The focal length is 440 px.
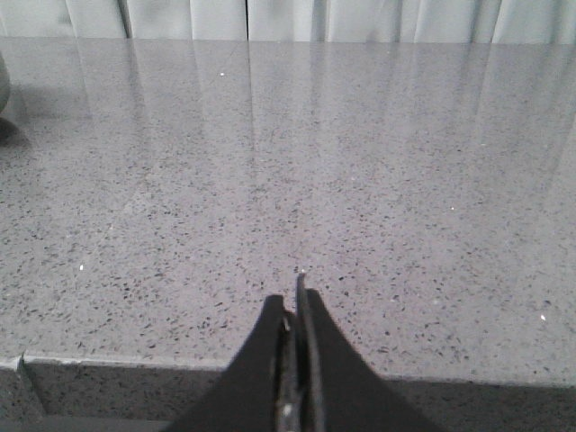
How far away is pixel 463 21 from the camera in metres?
0.698

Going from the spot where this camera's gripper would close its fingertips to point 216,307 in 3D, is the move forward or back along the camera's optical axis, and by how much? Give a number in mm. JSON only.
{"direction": "forward", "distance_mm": 94}

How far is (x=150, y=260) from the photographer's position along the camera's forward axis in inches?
9.42

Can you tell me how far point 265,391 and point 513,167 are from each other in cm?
32.3

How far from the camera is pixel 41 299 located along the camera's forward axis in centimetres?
21.4

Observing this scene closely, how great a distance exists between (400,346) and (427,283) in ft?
0.154

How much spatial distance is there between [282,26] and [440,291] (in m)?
0.602

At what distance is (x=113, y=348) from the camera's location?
18.9 cm

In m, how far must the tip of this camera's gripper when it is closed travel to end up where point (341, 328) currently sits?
0.088

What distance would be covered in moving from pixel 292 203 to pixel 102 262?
0.119m

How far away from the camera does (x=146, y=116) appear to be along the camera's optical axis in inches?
16.78

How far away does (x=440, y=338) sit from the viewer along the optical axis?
0.194 meters

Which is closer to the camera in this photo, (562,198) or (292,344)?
(292,344)

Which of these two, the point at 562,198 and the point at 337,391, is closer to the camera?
the point at 337,391

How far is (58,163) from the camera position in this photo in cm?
33.8

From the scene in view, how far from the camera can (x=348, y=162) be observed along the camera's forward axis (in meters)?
0.344

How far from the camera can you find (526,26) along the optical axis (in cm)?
70.0

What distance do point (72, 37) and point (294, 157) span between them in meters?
0.579

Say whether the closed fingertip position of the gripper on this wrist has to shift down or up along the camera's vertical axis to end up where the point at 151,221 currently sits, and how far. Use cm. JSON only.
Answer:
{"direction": "up", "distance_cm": 2.2}

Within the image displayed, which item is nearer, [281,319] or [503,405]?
[281,319]

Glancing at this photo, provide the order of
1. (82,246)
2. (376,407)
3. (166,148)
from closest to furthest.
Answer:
(376,407), (82,246), (166,148)

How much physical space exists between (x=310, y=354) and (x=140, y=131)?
0.349 m

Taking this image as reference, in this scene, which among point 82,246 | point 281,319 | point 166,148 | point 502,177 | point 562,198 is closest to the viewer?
point 281,319

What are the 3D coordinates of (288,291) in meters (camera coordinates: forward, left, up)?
(0.219, -0.001, -0.042)

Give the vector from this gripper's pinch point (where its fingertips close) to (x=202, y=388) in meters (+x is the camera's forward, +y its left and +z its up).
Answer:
(0.069, 0.037, -0.044)

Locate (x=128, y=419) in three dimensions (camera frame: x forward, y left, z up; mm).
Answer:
(192, 68, -92)

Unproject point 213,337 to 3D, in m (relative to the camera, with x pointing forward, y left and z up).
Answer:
(0.195, 0.031, -0.057)
